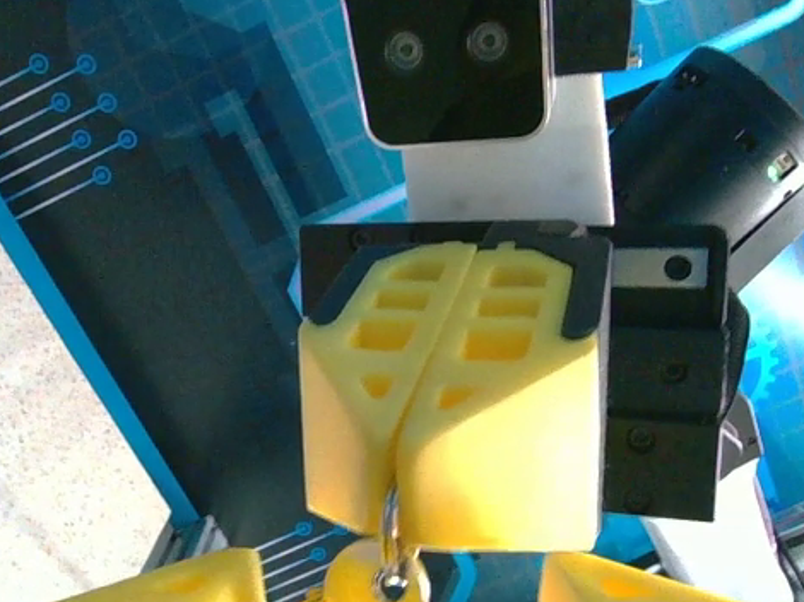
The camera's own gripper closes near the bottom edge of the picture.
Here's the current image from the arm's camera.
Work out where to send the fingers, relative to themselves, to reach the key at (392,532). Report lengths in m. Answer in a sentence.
The three-part move needed to put the fingertips on the key at (392,532) is 0.001m to the left, 0.009m up and 0.000m forward.

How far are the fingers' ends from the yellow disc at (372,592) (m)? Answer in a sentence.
The yellow disc at (372,592) lies roughly 0.004m from the fingertips.

